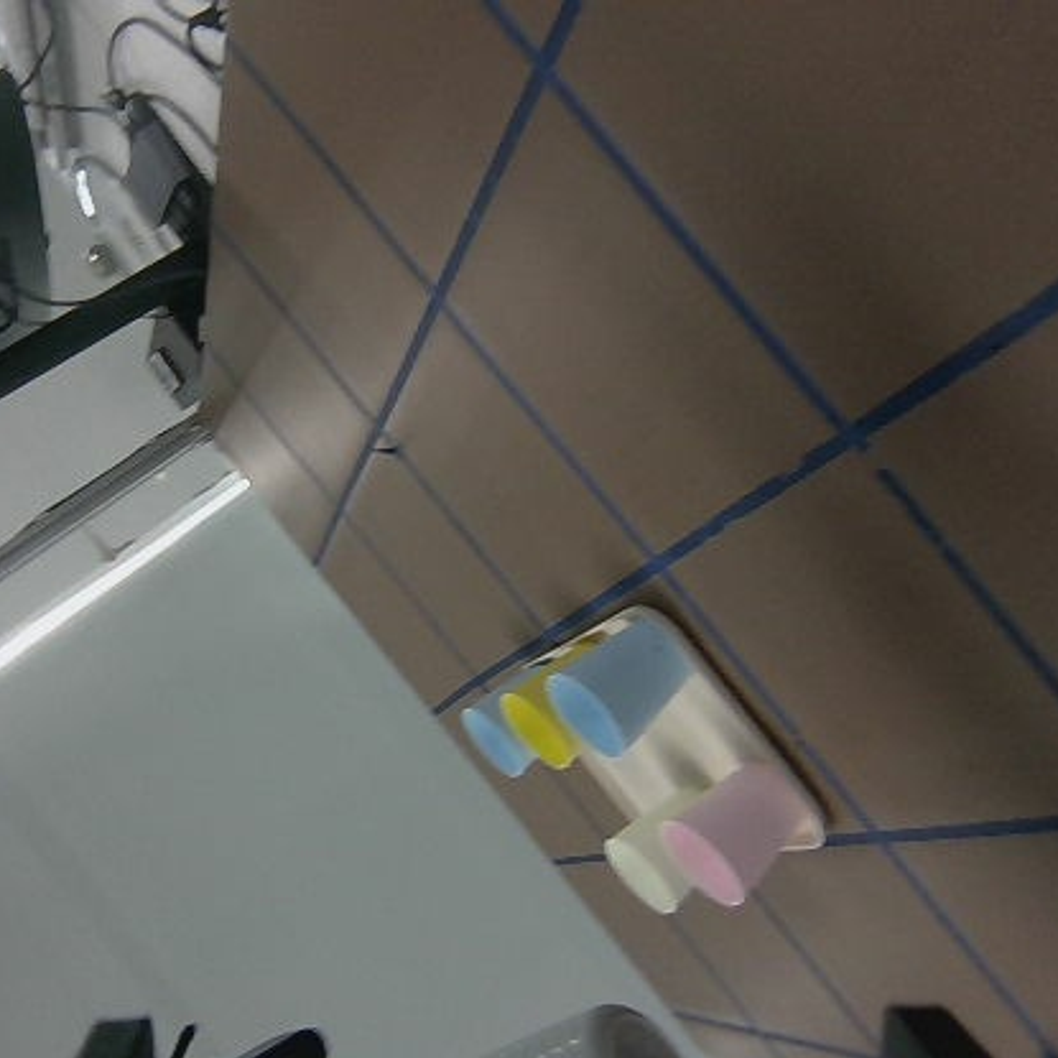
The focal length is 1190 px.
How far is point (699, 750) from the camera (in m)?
0.940
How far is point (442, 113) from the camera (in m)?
0.684
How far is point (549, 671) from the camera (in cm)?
93.2
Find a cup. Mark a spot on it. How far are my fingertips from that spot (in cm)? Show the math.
Where the fingertips would meet: pixel (510, 1038), depth ≈ 16.0 cm
Cup: pixel (618, 687), depth ≈ 81.9 cm
Forward = object depth - fingertip depth = 81.9 - 16.0 = 65.9 cm
Right of the fingertips ≈ 12.3 cm
Down from the fingertips ≈ -0.6 cm
Distance = √(forward² + right² + down²) = √(65.9² + 12.3² + (-0.6)²) = 67.0 cm
